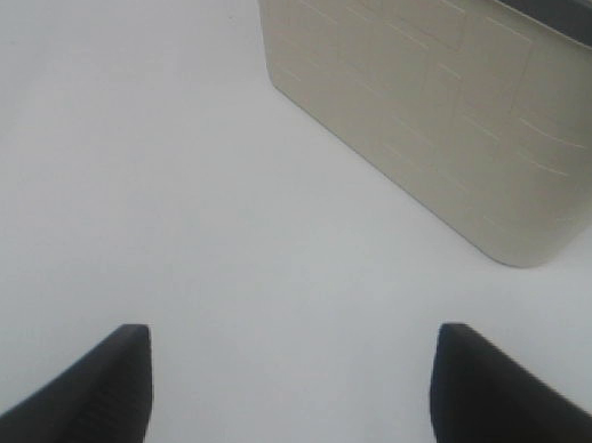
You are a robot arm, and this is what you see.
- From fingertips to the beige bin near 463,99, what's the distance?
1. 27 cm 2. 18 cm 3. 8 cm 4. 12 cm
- 1
